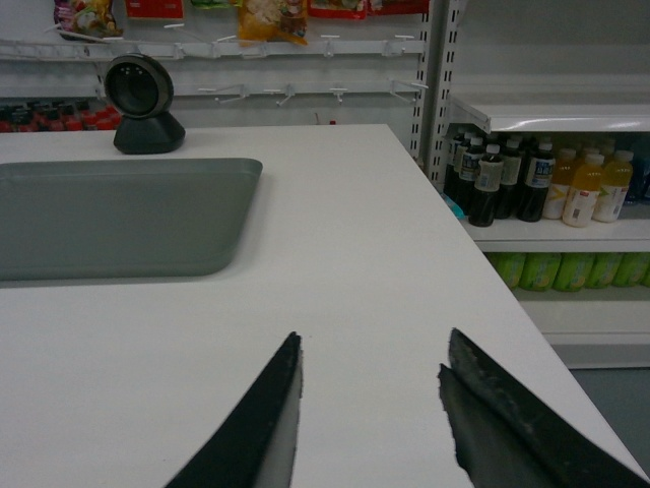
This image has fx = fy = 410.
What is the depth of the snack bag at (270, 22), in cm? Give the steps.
Actual span ~ 17.7 cm
Opposite edges: (239, 22), (306, 22)
Span in pixels = 306 - 239 = 67 px
Distance = focal length * actual span / span in pixels = 410 * 17.7 / 67 = 108.3 cm
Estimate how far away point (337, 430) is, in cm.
20.5
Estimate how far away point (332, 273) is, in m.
0.333
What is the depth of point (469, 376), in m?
0.084
